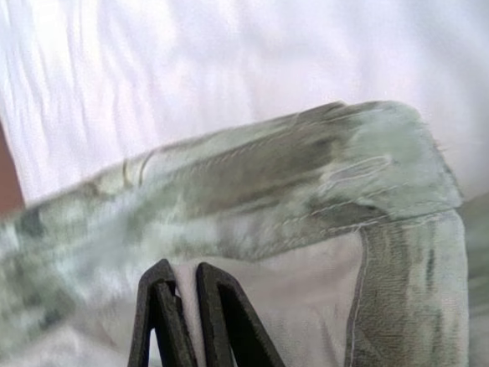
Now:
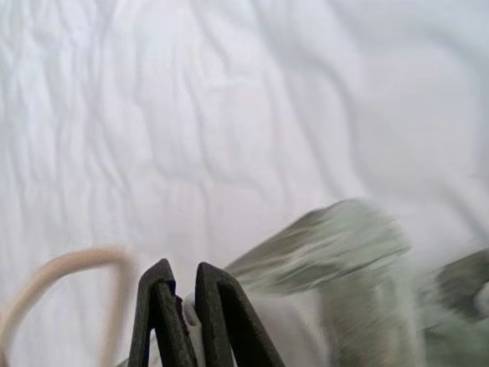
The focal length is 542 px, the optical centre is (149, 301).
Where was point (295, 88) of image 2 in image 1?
out of view
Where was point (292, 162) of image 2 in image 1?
[370, 9]
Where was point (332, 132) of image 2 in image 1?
out of view
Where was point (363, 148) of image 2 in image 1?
out of view
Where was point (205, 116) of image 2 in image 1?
out of view
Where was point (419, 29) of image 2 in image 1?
out of view
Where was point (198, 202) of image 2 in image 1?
[241, 87]
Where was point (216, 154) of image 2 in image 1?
[260, 18]
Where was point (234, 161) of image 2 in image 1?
[286, 23]
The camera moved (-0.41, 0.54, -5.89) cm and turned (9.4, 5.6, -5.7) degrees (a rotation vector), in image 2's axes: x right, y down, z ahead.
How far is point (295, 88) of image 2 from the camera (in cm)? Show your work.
Match in image 1: out of view, so can't triangulate
Depth by eye ≈ 27.0 cm
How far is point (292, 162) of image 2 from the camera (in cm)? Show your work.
Match in image 1: (370, 9)
Lens distortion: small
Without the rotation = (370, 9) rotated by (-9.4, -5.6, 5.7) degrees = (319, 141)
Disparity in x = 319 - 292 = 27 px
Pixels from centre = 319 - 149 = 170 px
Depth = (focal length × move right - pixels from centre × move ahead) / disparity = (542 × (-0.41) - 170 × (-5.89)) / 27 = (-222.22 - (-1001.3)) / 27 = 779.08 / 27 = 28.9 cm
